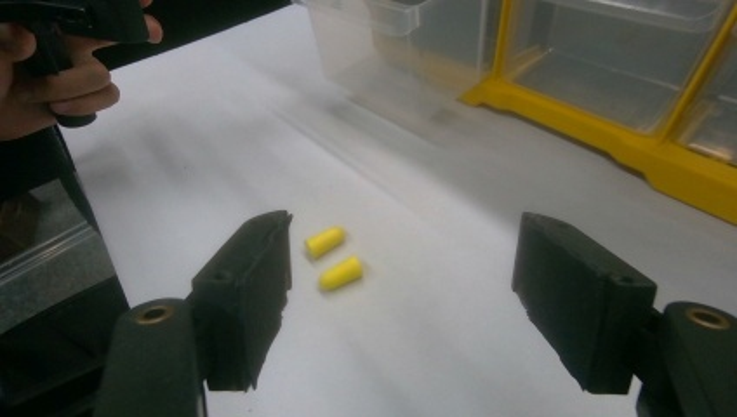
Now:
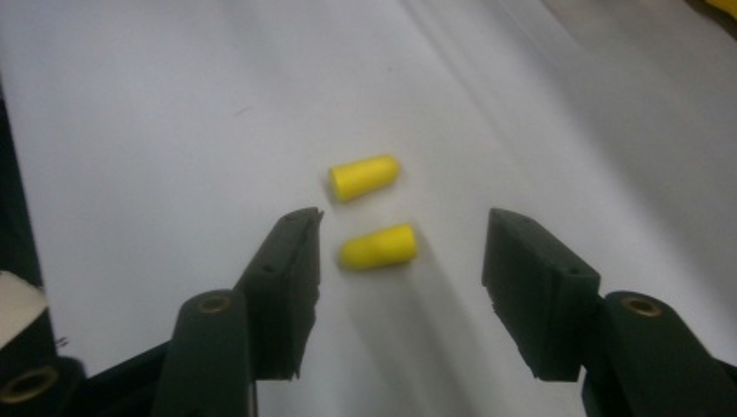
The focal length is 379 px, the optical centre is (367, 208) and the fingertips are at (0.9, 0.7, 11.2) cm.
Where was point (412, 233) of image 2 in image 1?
[358, 261]
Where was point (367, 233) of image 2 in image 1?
[333, 271]
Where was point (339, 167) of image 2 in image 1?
[309, 237]
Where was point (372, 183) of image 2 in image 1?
[330, 241]
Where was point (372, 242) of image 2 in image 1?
[334, 270]
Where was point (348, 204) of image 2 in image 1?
[319, 259]
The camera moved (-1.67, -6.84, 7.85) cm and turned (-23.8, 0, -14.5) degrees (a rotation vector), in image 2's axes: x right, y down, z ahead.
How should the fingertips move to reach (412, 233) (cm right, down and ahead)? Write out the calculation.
Same point in image 1: (358, 261)
Lens distortion: small
Without the rotation = (358, 261) rotated by (23.8, 0, 14.5) degrees = (365, 98)
Shift in y = 98 - 233 = -135 px
Pixels from centre = 98 - 208 = -110 px
Depth = (focal length * move down - pixels from centre * move ahead) / shift = (379 * (-6.84) - (-110) * 7.85) / (-135) = (-2592.36 - (-863.5)) / (-135) = -1728.86 / (-135) = 12.8 cm
Right of the camera = (x - centre x) * depth / focal length = (412 - 367) * 12.8 / 379 = 1.5 cm
Down from the camera = (y - centre y) * depth / focal length = (233 - 208) * 12.8 / 379 = 0.8 cm
From the fingertips = (right, down, depth) - fingertips = (1.5, 0.8, 12.8) - (0.9, 0.7, 11.2) = (0.6, 0.1, 1.6) cm
If I closed now, would that point be between the fingertips? maybe
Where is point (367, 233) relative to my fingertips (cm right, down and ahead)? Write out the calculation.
Same point in image 1: (333, 271)
Lens distortion: small
Without the rotation = (333, 271) rotated by (23.8, 0, 14.5) degrees = (338, 102)
Shift in y = 102 - 233 = -131 px
Pixels from centre = 102 - 208 = -106 px
Depth = (focal length * move down - pixels from centre * move ahead) / shift = (379 * (-6.84) - (-106) * 7.85) / (-131) = (-2592.36 - (-832.1)) / (-131) = -1760.26 / (-131) = 13.4 cm
Right of the camera = (x - centre x) * depth / focal length = (367 - 367) * 13.4 / 379 = 0.0 cm
Down from the camera = (y - centre y) * depth / focal length = (233 - 208) * 13.4 / 379 = 0.9 cm
From the fingertips = (right, down, depth) - fingertips = (0.0, 0.9, 13.4) - (0.9, 0.7, 11.2) = (-0.9, 0.2, 2.2) cm
If I closed now, would that point be between the fingertips? no
